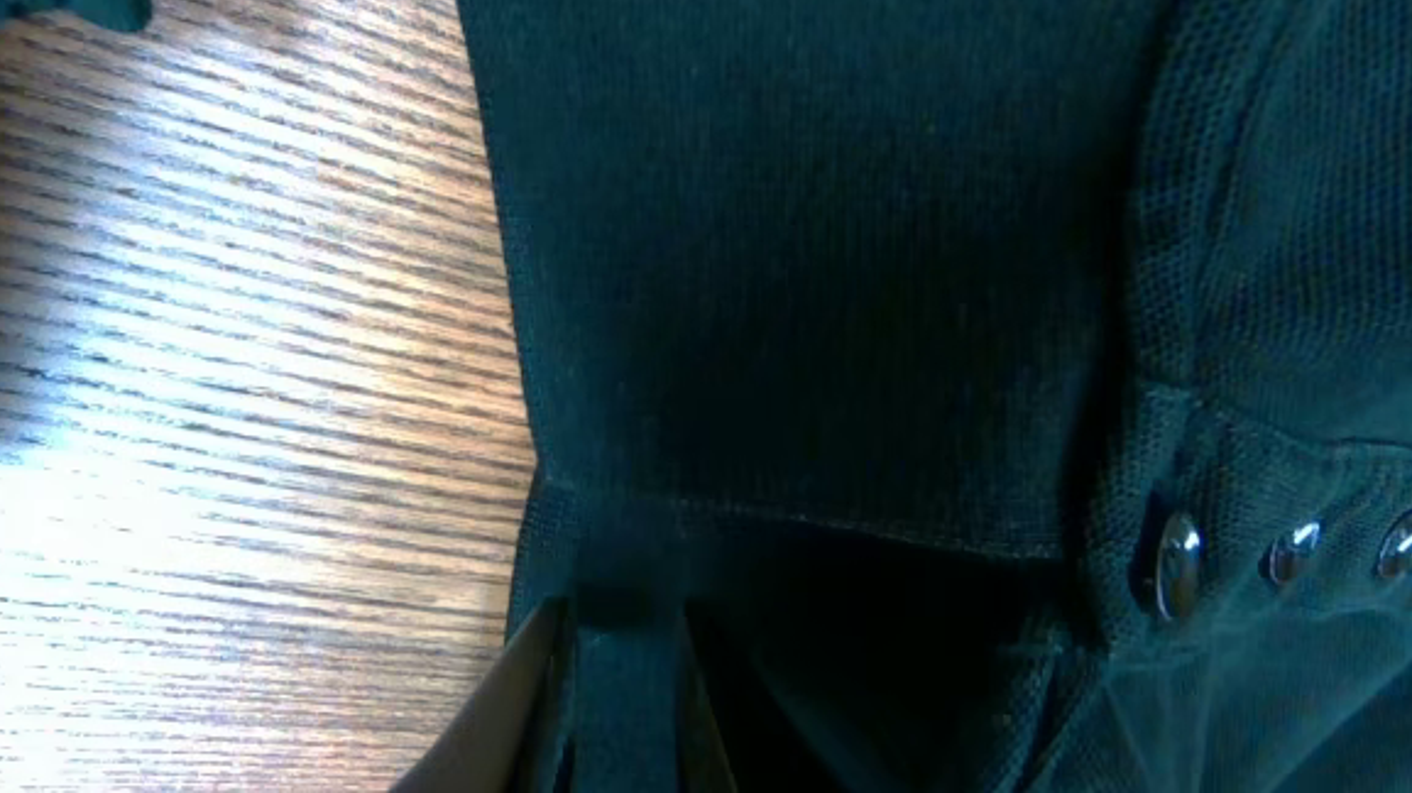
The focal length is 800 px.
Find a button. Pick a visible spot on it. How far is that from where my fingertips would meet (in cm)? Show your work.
Where the fingertips would meet: at (623, 635), depth: about 9.5 cm
Button: at (1178, 564), depth: about 7.6 cm
Forward = object depth - fingertip depth = 7.6 - 9.5 = -1.9 cm
Right of the fingertips: about 5.4 cm
Down from the fingertips: about -1.3 cm
Total distance = sqrt(forward^2 + right^2 + down^2) = sqrt((-1.9)^2 + 5.4^2 + (-1.3)^2) = 5.9 cm
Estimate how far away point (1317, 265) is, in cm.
7.1
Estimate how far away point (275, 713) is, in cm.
10.8
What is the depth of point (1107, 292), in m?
0.070
